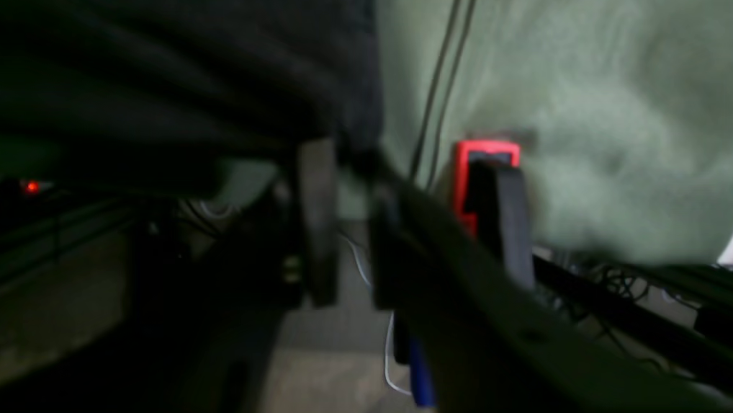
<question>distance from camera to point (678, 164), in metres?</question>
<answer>Maybe 0.203 m.</answer>
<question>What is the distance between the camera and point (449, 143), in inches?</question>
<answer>Close to 7.2 in.</answer>
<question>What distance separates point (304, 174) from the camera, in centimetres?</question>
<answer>It's about 10.0 cm away.</answer>
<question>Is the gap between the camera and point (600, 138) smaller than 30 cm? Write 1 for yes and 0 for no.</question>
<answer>1</answer>
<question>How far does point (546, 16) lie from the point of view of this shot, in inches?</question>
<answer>Approximately 7.1 in.</answer>
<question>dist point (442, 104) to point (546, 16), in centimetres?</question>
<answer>About 6.2 cm, straight-line.</answer>
